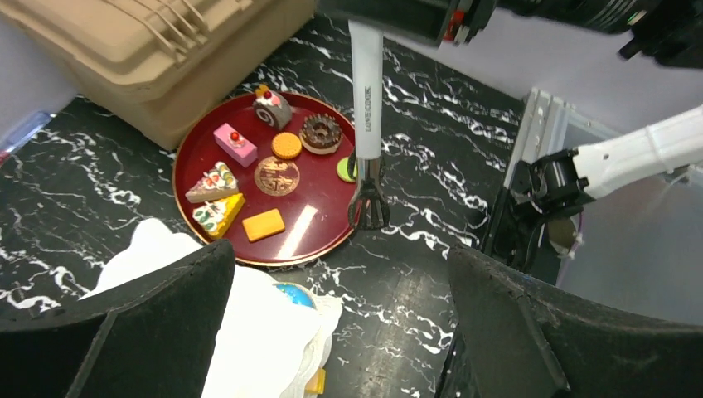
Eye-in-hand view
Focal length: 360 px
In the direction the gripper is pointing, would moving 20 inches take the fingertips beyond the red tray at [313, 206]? Yep
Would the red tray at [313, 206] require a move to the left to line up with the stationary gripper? Nope
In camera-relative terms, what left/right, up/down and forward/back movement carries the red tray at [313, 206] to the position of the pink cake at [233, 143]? Left 4.7 inches, then up 3.8 inches, then back 0.8 inches
